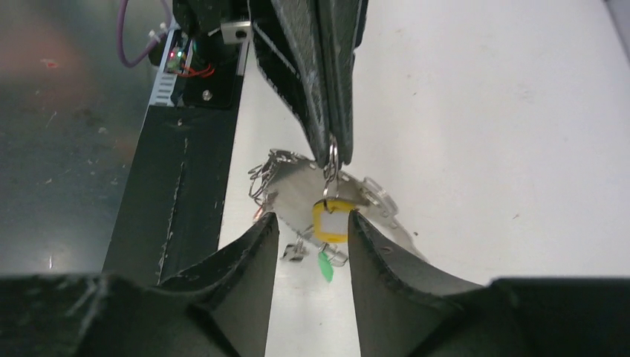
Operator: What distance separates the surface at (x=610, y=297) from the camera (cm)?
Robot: 3.2
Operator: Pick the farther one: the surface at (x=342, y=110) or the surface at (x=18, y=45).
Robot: surface at (x=18, y=45)
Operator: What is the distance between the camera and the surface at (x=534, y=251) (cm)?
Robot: 43.5
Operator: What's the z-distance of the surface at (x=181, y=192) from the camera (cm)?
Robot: 41.3
